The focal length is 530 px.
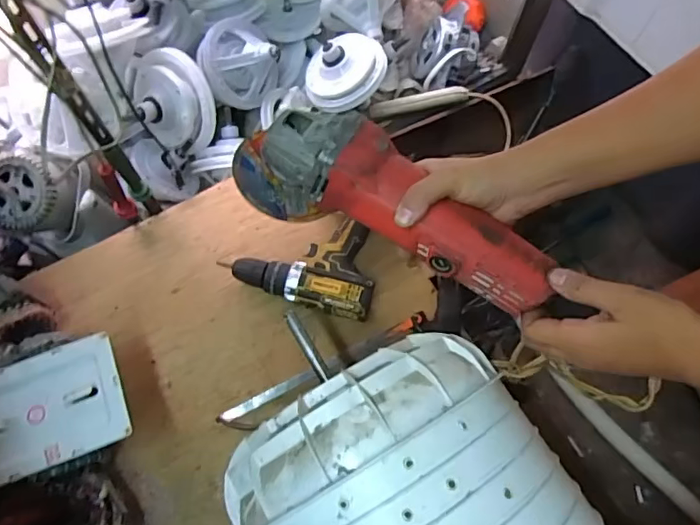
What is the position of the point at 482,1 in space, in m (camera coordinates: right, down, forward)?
(0.270, -0.536, 1.121)

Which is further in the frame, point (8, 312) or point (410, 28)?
point (410, 28)

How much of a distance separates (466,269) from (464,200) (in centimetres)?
5.5

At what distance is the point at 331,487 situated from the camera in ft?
1.278

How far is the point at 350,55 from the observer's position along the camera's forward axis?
0.908m

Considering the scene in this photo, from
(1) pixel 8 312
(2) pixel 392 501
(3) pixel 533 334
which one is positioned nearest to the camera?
(2) pixel 392 501

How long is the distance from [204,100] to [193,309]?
34.5 centimetres

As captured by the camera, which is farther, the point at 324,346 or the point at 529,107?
the point at 529,107

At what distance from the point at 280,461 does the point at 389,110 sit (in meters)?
0.759

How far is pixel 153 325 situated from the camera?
2.427 ft

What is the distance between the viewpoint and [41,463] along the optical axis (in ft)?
1.827

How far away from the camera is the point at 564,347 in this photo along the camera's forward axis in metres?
0.422

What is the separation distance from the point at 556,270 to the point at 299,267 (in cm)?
38.2

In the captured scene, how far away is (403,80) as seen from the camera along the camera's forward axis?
41.90 inches

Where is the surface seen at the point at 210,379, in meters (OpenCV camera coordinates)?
(-0.191, 0.160, 0.717)

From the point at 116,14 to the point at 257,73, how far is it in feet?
0.767

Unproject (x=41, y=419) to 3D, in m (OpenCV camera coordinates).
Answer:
(-0.344, 0.174, 0.575)

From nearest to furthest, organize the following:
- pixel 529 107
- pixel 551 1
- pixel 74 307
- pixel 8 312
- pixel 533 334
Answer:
pixel 533 334 → pixel 8 312 → pixel 74 307 → pixel 551 1 → pixel 529 107

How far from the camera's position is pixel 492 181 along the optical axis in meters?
0.410

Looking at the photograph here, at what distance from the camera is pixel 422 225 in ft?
1.372

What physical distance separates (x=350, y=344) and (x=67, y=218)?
18.19 inches

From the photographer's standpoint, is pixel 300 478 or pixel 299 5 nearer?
pixel 300 478

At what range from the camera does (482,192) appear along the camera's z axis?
1.356ft
